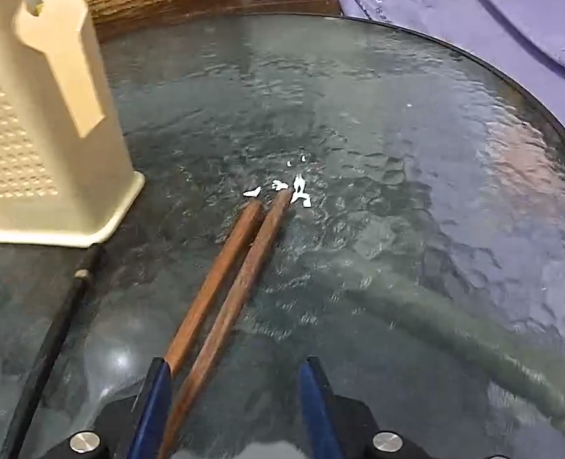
Which is the more distant of pixel (401, 33) and pixel (313, 97)?
Options: pixel (401, 33) | pixel (313, 97)
Answer: pixel (401, 33)
Please report the distance between the lens and pixel (301, 428).
Options: 23.5 cm | 6.0 cm | 11.9 cm
Answer: 11.9 cm
Okay, pixel (469, 324) versus pixel (97, 105): which one's closer to the camera?
Options: pixel (469, 324) | pixel (97, 105)
Answer: pixel (469, 324)
Is pixel (435, 397) further back in the scene than pixel (387, 110)?
Options: Yes | No
Answer: No
Pixel (401, 33) is how far from pixel (313, 97)?
Options: 23.4 cm | 43.9 cm
Answer: 23.4 cm
how far is it pixel (387, 110) to pixel (469, 324)
Options: 12.3 cm | 38.1 cm | 17.9 cm | 26.1 cm
Answer: 17.9 cm
How far is pixel (435, 397) to pixel (97, 105)?
Options: 10.1 cm | 20.0 cm
Answer: 20.0 cm
